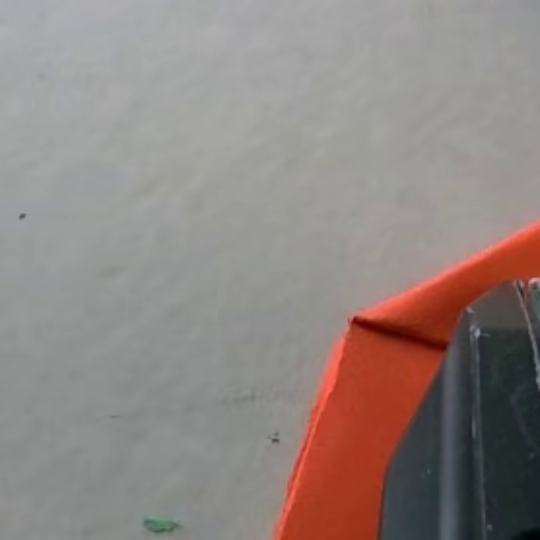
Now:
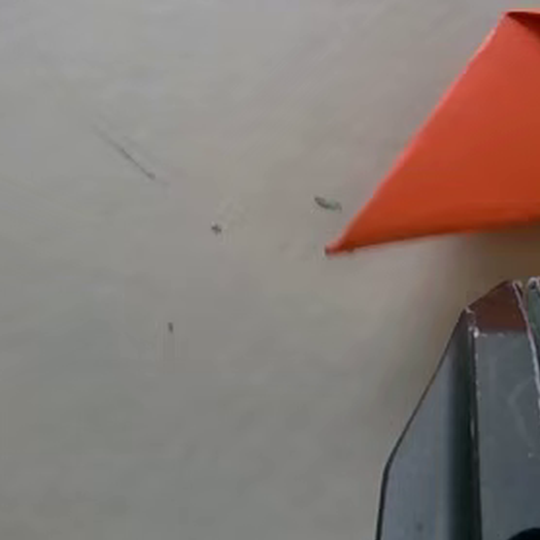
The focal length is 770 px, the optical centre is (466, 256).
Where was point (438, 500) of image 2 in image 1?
on the gripper
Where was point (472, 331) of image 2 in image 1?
on the gripper
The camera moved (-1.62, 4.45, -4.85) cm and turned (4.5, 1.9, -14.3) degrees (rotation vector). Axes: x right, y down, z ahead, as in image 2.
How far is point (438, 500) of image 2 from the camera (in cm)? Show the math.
Same point in image 1: it moves with the camera, so can't triangulate
Estimated depth ≈ 6.3 cm
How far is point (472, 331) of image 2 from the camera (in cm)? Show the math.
Same point in image 1: it moves with the camera, so can't triangulate
Estimated depth ≈ 7.6 cm
